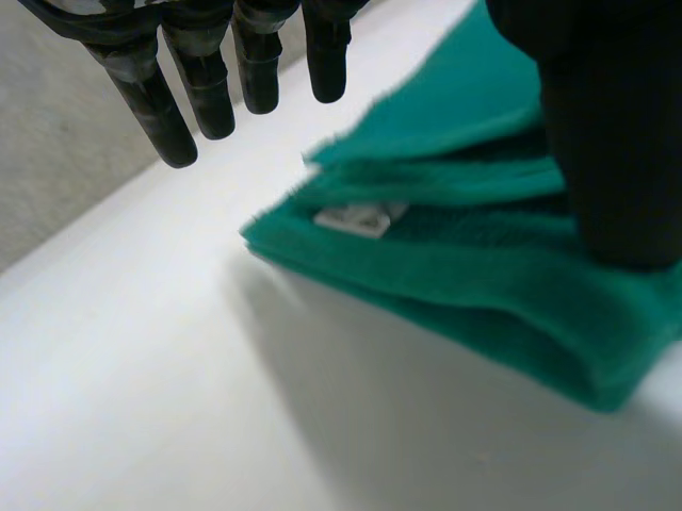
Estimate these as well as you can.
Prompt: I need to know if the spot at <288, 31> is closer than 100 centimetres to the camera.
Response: Yes.

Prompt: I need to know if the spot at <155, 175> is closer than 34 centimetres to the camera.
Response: No.

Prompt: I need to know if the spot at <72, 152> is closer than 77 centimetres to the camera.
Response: Yes.

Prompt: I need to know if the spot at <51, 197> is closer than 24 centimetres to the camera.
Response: No.

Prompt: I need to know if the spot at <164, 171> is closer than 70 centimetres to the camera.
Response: Yes.

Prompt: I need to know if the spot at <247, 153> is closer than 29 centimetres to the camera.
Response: No.

